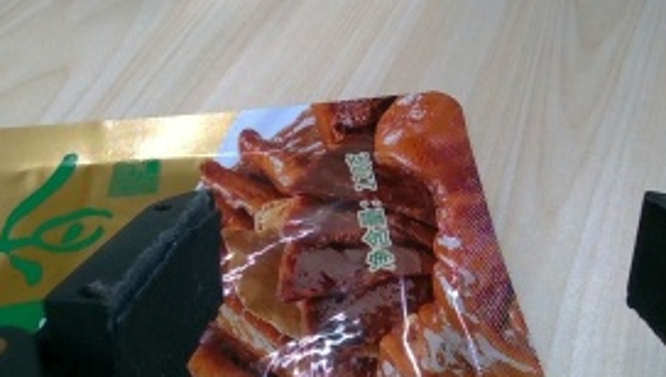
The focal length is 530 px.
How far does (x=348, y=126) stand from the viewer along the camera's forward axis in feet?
0.560

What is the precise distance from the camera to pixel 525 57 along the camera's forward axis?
0.198 meters

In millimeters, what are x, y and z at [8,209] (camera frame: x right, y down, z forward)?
(-88, 6, 152)

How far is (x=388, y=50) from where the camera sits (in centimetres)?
19.7

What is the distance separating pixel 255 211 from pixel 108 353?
0.091 metres

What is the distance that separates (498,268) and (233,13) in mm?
135

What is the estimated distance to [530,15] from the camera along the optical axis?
210 millimetres

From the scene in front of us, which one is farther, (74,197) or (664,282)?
(74,197)

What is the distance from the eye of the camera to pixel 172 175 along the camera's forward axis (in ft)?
0.523

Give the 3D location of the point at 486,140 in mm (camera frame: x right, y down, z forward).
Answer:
(52, -16, 176)

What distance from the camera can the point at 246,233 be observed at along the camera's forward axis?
0.473 ft

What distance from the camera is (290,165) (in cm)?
16.2

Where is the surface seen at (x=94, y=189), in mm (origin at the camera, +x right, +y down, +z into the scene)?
(-67, 0, 156)

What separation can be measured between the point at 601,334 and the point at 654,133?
0.271ft

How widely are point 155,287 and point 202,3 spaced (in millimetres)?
164

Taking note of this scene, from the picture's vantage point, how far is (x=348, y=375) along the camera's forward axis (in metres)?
0.124

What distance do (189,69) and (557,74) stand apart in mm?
134

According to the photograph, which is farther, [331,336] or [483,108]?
[483,108]

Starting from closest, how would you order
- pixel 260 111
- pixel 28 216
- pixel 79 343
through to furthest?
pixel 79 343
pixel 28 216
pixel 260 111

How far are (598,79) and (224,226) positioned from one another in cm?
14.7

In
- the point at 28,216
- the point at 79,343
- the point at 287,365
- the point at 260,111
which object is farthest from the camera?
the point at 260,111

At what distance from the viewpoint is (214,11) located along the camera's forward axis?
20.5cm

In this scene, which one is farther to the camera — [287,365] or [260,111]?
[260,111]
